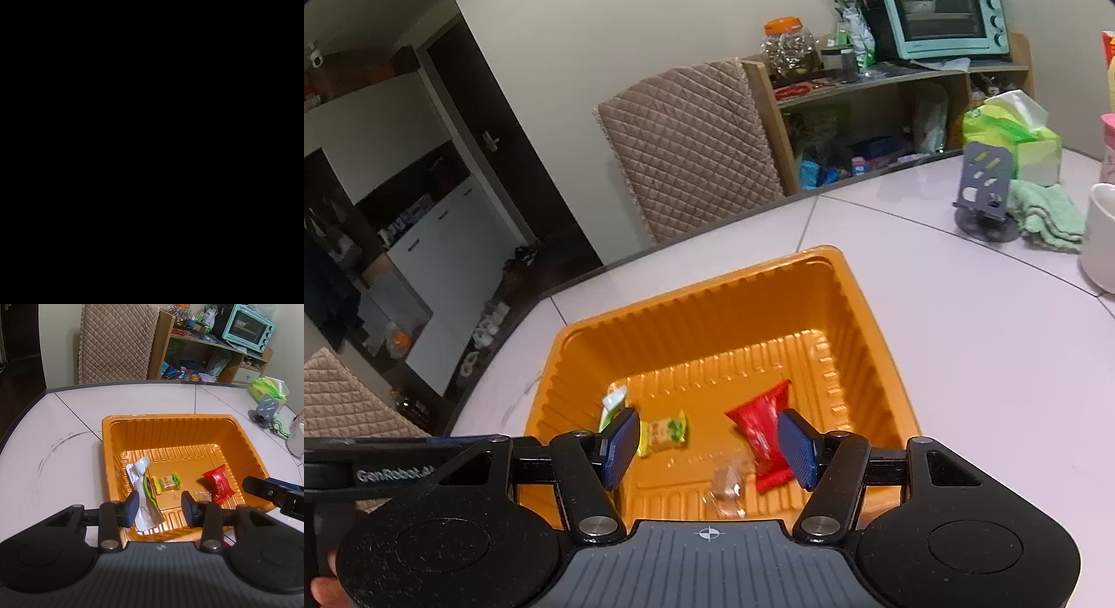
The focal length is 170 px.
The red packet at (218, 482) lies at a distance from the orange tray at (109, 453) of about 18.6 cm.
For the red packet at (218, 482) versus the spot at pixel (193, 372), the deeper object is the spot at pixel (193, 372).
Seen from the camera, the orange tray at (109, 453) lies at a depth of 24.0 cm.
